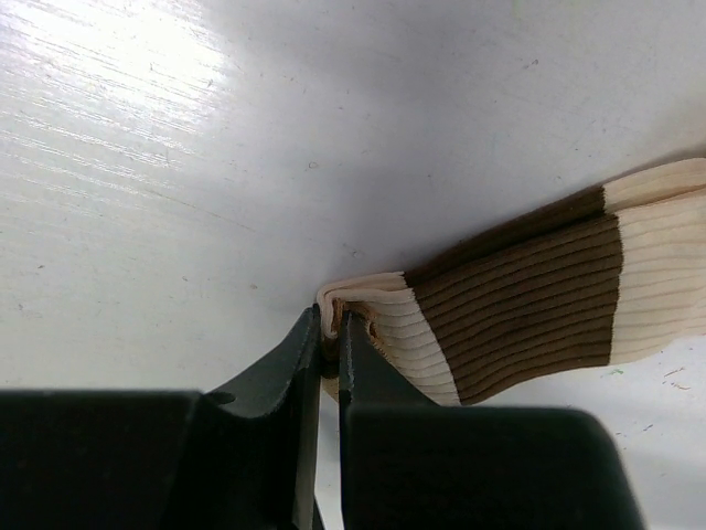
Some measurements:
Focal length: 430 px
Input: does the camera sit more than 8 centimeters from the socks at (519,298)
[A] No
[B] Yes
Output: B
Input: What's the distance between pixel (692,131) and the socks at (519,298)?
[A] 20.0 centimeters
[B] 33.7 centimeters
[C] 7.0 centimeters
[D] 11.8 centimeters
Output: C
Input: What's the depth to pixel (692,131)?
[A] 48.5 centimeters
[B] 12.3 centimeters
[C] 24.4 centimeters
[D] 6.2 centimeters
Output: B
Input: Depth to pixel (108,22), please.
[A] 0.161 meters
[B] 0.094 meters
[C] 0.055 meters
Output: B
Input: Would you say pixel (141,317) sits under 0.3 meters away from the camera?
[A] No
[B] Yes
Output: B
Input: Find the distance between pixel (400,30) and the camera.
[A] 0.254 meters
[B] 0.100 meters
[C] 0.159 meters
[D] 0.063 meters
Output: B
